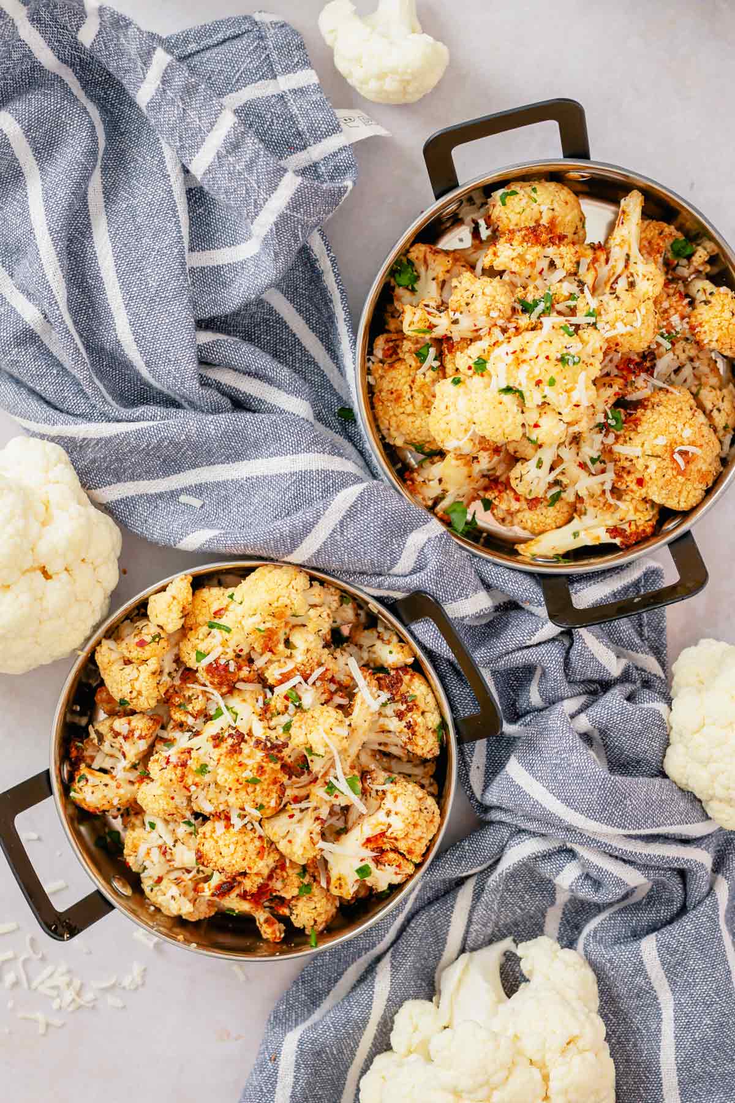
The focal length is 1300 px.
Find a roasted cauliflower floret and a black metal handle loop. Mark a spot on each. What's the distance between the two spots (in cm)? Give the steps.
Roasted cauliflower floret: at (596, 526), depth ~ 52.7 cm
Black metal handle loop: at (500, 126), depth ~ 49.6 cm
Gap across the image ~ 15.8 cm
Depth gap = 52.7 - 49.6 = 3.1 cm
Straight-line distance = sqrt(gap across the image**2 + depth gap**2) = sqrt(15.8**2 + 3.1**2) = 16.1 cm
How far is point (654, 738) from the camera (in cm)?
54.1
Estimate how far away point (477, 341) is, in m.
0.509
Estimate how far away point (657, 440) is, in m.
0.511
